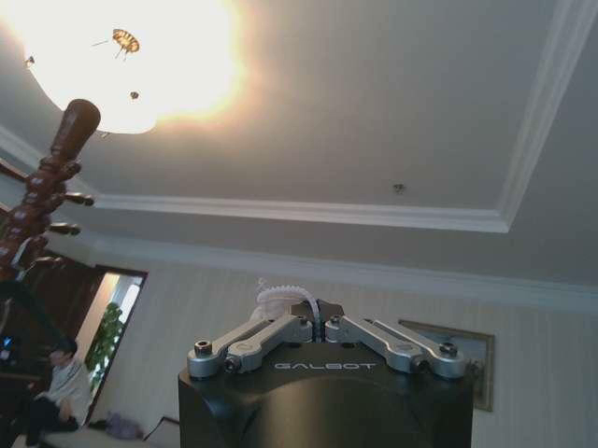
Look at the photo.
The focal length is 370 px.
Relative to the camera, is the point at (400, 226) nearer than the point at (245, 88)? (Y/N)
Answer:
N
Can you tell how far the point at (207, 250) is from the camera (metres)? Digits only.
Answer:
4.53
Measure the straight-line distance from the point at (281, 63) to the point at (400, 226). In metres, please. Digits only.
Answer:
1.55
The point at (402, 40) and the point at (141, 345): which one is nearer to the camera?
Answer:
point at (402, 40)
The point at (524, 263) is how far from the camera (metres)? Digits only.
Answer:
2.90
How far away from the viewer does the point at (281, 63) sit (metres)? Digits only.
Answer:
1.81
